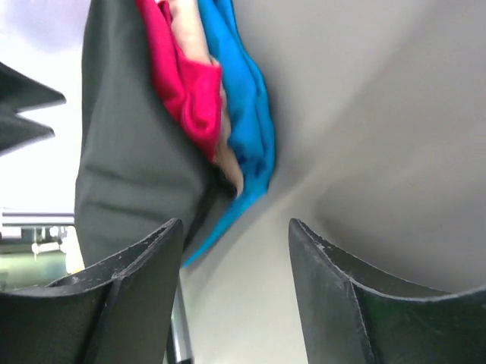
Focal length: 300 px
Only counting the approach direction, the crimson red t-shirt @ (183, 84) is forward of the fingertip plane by 3.4 inches.
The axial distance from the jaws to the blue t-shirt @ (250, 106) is 2.7 inches.
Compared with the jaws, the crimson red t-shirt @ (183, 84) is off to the left.
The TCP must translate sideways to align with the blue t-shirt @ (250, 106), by 0.3 inches to the right.
